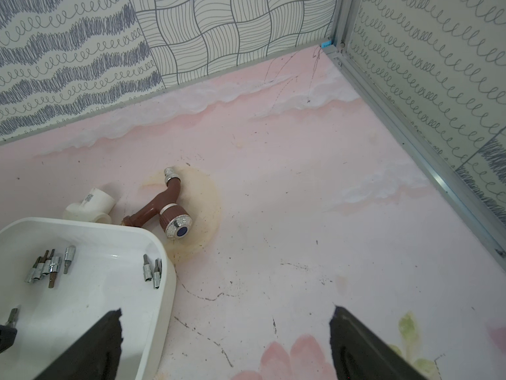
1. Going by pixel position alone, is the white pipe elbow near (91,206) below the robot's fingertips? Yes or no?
no
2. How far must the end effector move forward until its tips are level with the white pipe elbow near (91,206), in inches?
8.2
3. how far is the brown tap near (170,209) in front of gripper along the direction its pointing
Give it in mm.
190
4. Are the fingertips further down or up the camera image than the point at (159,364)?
up
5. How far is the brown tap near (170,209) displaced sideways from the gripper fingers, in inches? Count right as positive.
-2.8
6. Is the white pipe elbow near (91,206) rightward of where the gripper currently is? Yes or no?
no
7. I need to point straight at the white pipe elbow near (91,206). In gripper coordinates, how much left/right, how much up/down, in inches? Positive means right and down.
(-7.4, 2.7)
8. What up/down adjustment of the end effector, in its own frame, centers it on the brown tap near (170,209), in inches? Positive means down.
2.4
